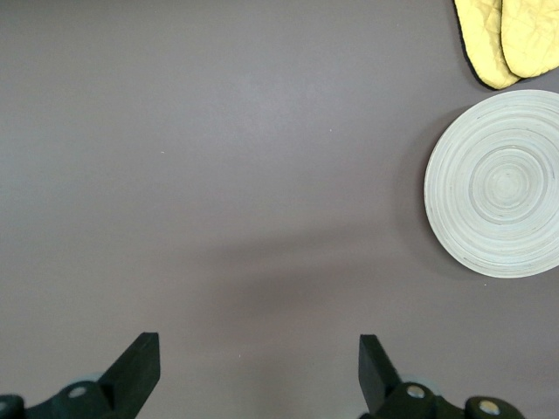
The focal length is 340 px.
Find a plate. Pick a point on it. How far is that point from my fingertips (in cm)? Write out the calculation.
Where the fingertips would meet: pixel (260, 341), depth ≈ 16.4 cm
Plate: pixel (492, 175), depth ≈ 55.0 cm
Ahead = object depth − fingertip depth = 55.0 − 16.4 = 38.6 cm
Right of the fingertips ≈ 35.4 cm
Down from the fingertips ≈ -12.5 cm
Straight-line distance = √(ahead² + right² + down²) = √(38.6² + 35.4² + (-12.5)²) = 53.8 cm
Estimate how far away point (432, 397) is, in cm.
10.2
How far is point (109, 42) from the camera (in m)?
0.532
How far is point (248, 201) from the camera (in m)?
0.566
